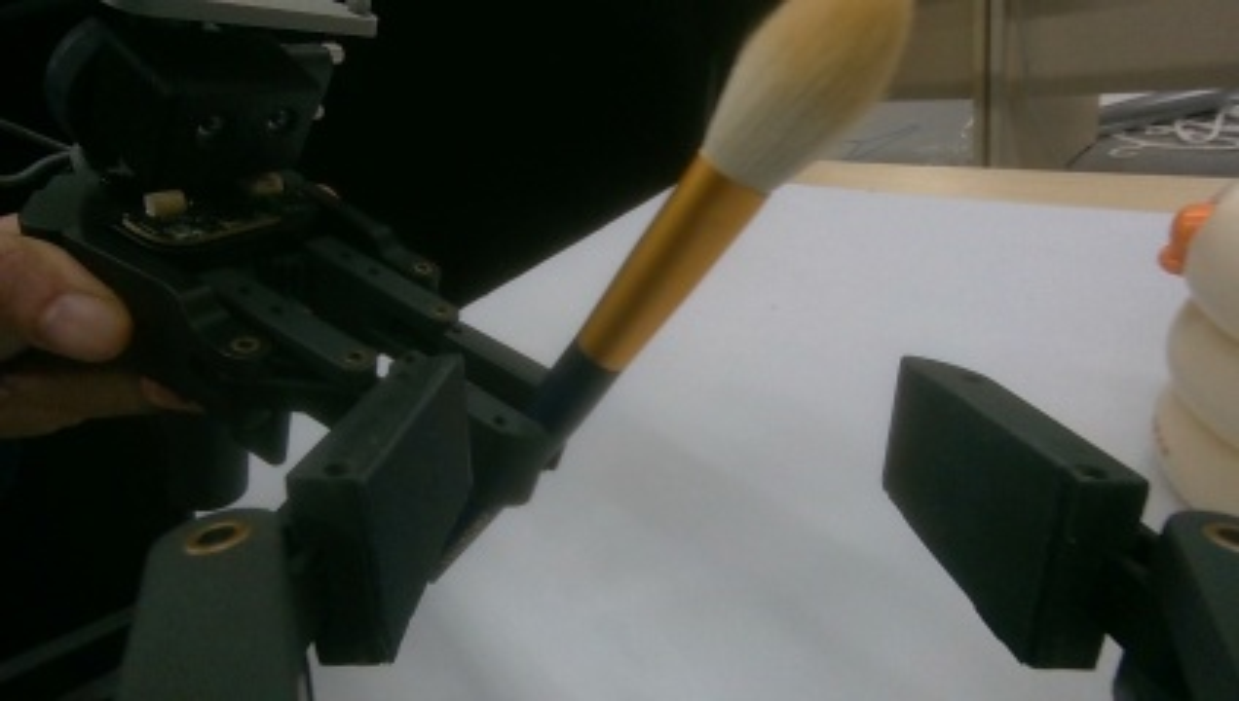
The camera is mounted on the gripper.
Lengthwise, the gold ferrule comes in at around 43 millimetres.
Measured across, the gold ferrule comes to 14 millimetres.
